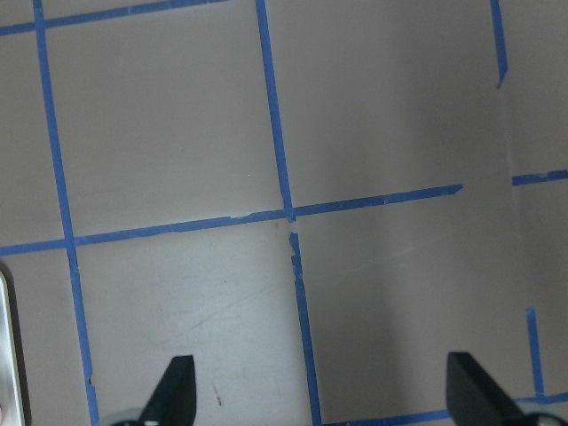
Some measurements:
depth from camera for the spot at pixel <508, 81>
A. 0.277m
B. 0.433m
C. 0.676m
B
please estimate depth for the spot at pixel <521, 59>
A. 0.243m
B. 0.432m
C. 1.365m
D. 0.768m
B
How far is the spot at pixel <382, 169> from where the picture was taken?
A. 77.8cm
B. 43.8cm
B
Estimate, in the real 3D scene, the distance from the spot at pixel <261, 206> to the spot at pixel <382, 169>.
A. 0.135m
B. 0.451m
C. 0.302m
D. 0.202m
A
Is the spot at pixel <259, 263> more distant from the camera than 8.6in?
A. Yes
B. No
A
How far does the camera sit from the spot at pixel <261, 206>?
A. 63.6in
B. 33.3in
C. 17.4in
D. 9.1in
C
